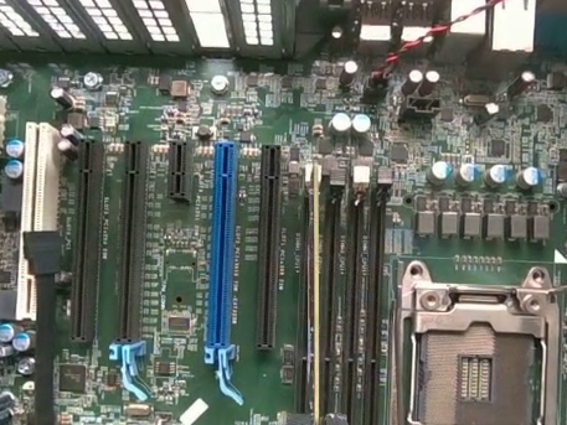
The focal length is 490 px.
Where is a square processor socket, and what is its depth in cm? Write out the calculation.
Location: (479, 372)
Edges: (391, 372), (557, 381)
Size in pixels = √((557 − 391)² + (381 − 372)²) = 166 px
Real size ≈ 7.6 cm
Distance = focal length × real size / size in pixels = 490 × 7.6 / 166 = 22.4 cm
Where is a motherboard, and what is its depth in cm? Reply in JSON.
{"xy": [299, 238], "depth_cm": 22.2}
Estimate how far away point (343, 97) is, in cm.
22.4
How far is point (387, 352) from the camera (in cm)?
22.0
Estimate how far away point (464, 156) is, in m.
0.223
